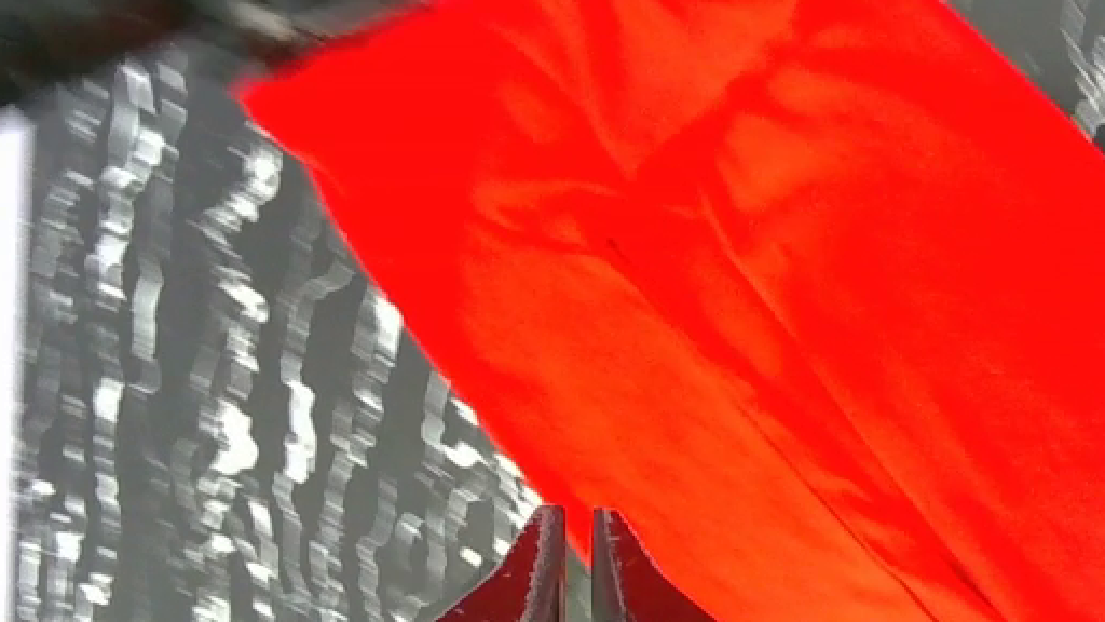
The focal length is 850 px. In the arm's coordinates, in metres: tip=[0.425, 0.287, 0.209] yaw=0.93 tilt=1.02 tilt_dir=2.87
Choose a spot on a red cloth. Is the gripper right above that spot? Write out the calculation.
Red cloth: pixel (784, 286)
Spot straight below the gripper: (839, 489)
Offset right in the image: about -0.018 m
Offset up in the image: about 0.075 m
Image right, in the arm's axes = (cos(yaw), sin(yaw)) = (cos(0.93), sin(0.93)) = (0.598, 0.802)
Image up, in the arm's axes = (-sin(yaw), cos(yaw)) = (-0.802, 0.598)
Move = offset right * image right + offset up * image up = -0.018 * (0.598, 0.802) + 0.075 * (-0.802, 0.598) = (-0.071, 0.030) m
New position = tip + move = (0.425, 0.287) + (-0.071, 0.030) = (0.354, 0.317) m
Distance to move = sqrt((-0.071)^2 + 0.030^2) = 0.077 m
Lined up (within 0.02 m)? 0.077 >= 0.02, so no
